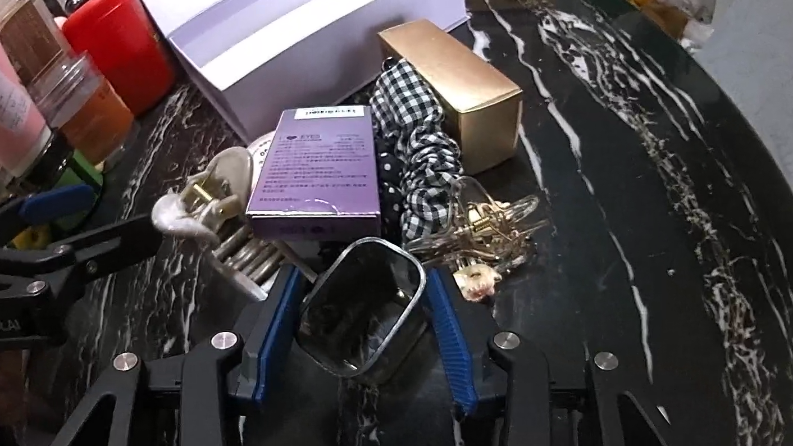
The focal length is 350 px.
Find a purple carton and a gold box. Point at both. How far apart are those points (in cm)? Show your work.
Purple carton: at (315, 190), depth ≈ 13.4 cm
Gold box: at (483, 106), depth ≈ 14.3 cm
Offset in the image plane ≈ 8.0 cm
Depth offset = 14.3 - 13.4 = 0.9 cm
Total distance = √(offset in the image plane² + depth offset²) = √(8.0² + 0.9²) = 8.1 cm
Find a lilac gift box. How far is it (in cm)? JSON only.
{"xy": [268, 22], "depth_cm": 38.3}
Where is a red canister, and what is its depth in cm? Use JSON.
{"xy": [112, 27], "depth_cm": 26.5}
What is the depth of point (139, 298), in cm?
17.9
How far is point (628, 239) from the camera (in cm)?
12.9
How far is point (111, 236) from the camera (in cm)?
10.7
